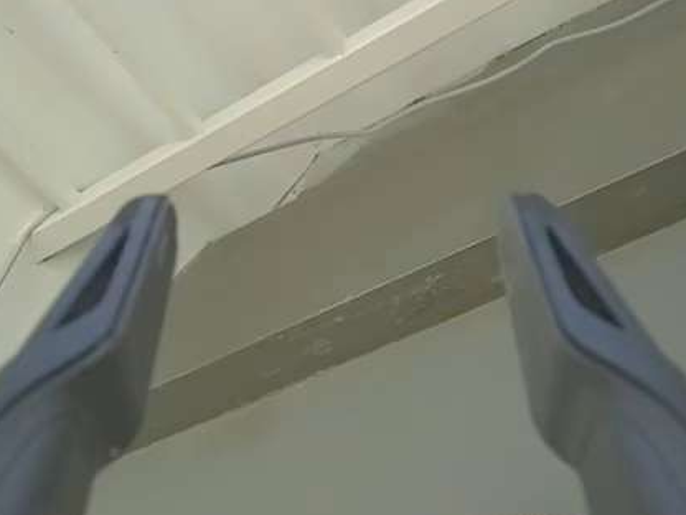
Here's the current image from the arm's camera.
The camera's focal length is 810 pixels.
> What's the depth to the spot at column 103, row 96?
Approximately 100.0 cm.
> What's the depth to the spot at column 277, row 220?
Approximately 105.6 cm.
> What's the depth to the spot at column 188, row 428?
Approximately 97.1 cm.
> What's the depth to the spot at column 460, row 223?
Approximately 82.6 cm.
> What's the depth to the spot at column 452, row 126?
Approximately 96.7 cm.
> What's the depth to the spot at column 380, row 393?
Approximately 83.2 cm.
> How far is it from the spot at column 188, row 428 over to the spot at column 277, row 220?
Approximately 27.8 cm.
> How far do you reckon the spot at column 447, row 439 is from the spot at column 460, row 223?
Approximately 21.2 cm.
